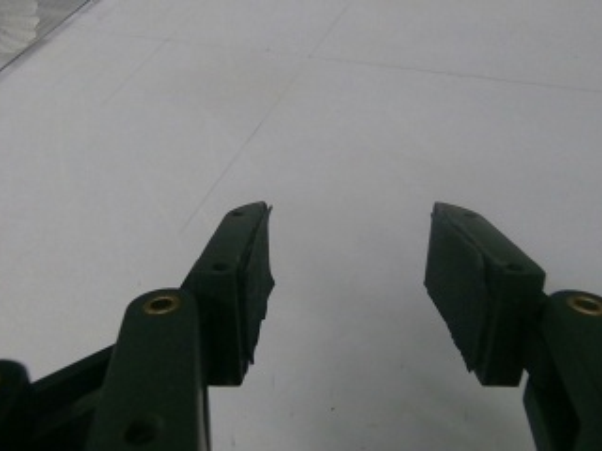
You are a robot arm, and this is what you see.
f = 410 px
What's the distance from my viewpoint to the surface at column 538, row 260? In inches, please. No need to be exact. 6 in
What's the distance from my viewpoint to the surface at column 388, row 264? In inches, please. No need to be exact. 6 in
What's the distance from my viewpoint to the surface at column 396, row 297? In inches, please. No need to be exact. 6 in
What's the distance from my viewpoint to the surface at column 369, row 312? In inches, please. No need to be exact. 6 in
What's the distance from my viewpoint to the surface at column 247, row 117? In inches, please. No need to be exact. 9 in
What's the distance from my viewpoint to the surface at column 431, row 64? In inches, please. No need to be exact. 9 in
